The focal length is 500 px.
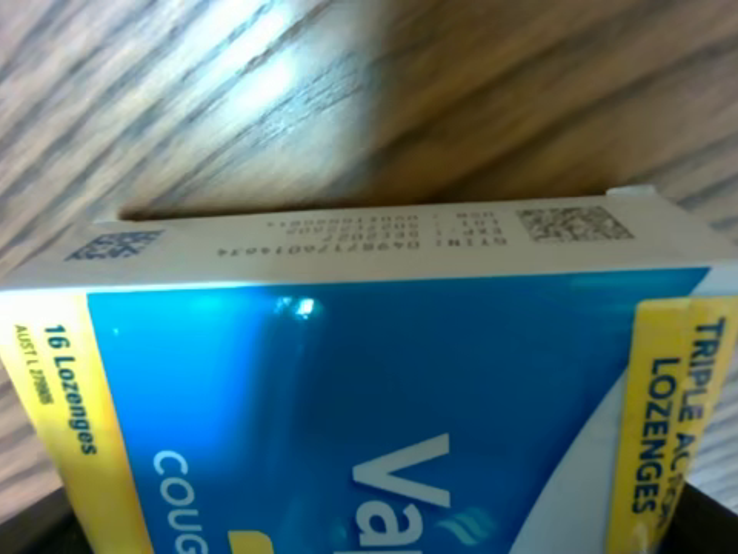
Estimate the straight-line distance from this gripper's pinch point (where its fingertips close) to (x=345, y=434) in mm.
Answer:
41

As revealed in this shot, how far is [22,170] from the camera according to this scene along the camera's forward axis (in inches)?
3.07

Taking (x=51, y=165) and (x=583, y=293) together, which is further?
(x=51, y=165)

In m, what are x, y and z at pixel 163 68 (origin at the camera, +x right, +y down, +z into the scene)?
(-0.029, -0.029, 0.070)

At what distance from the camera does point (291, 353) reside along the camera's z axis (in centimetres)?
5.4

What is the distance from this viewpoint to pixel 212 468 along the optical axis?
2.39 inches

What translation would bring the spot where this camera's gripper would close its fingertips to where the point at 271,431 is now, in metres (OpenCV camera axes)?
(-0.013, -0.016, -0.037)

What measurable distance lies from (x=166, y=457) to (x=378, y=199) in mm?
46

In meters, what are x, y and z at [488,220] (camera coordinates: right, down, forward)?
(0.015, -0.007, 0.064)

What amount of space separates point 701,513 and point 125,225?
86 millimetres

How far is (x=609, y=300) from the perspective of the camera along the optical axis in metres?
0.05

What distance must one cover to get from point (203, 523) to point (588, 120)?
0.246 feet

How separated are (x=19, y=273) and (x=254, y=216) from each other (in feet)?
0.10

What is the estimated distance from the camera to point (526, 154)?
0.07m

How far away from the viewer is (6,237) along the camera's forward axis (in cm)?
8.4

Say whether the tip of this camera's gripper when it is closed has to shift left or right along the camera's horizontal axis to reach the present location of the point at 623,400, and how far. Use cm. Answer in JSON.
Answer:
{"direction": "right", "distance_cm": 2.7}

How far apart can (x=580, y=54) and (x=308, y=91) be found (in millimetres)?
37

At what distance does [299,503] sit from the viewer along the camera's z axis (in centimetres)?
6.2

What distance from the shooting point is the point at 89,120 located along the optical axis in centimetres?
7.4

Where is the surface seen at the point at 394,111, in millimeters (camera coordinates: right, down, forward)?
(4, -23, 70)

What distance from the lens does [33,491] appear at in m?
0.11

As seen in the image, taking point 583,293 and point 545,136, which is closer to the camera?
point 583,293
